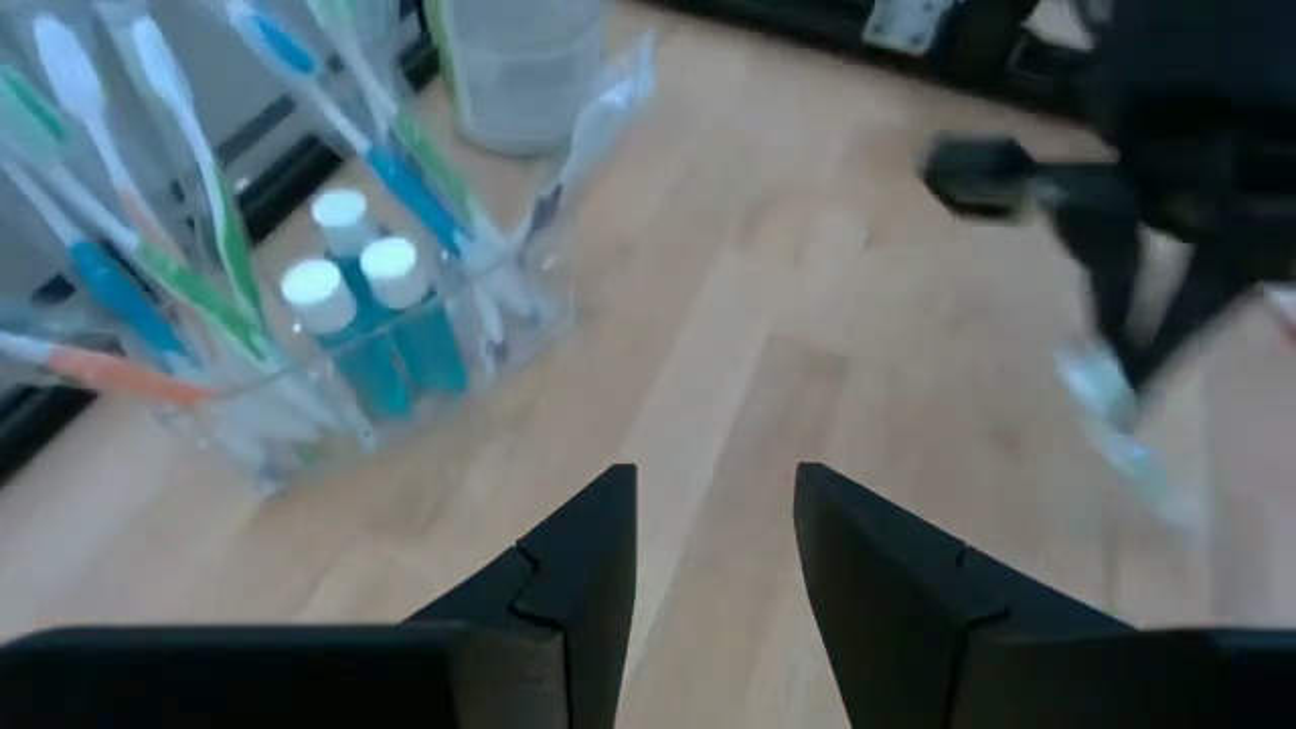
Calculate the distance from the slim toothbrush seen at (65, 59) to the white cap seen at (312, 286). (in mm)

96 millimetres or so.

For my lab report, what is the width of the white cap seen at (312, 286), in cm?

Just about 2.1 centimetres.

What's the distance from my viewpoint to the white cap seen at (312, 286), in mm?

252 millimetres, roughly.

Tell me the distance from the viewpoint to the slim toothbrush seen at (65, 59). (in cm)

Its depth is about 20.4 centimetres.

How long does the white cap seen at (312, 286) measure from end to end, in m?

I'd put the white cap seen at (312, 286) at 0.030 metres.

